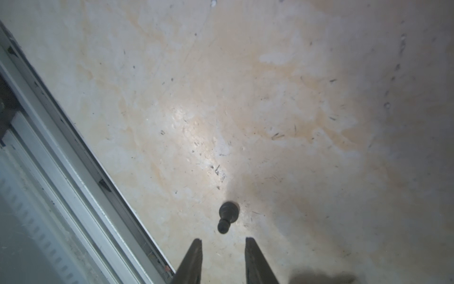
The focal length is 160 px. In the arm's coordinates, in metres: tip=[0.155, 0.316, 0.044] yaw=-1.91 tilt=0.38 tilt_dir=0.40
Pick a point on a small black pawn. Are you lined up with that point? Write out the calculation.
Small black pawn: pixel (229, 211)
Where the gripper would land: (231, 222)
Gap right in the image ~ -0.004 m
Gap up in the image ~ 0.002 m
Image right, in the arm's axes = (cos(yaw), sin(yaw)) = (cos(-1.91), sin(-1.91)) = (-0.333, -0.943)
Image up, in the arm's axes = (-sin(yaw), cos(yaw)) = (0.943, -0.333)
Move = gap right * image right + gap up * image up = -0.004 * (-0.333, -0.943) + 0.002 * (0.943, -0.333) = (0.003, 0.003) m
Goal = tip + move = (0.155, 0.316) + (0.003, 0.003) = (0.158, 0.319) m
Length of the move = sqrt(0.003**2 + 0.003**2) = 0.004 m
Lined up (within 0.02 m)? 0.004 < 0.02, so yes
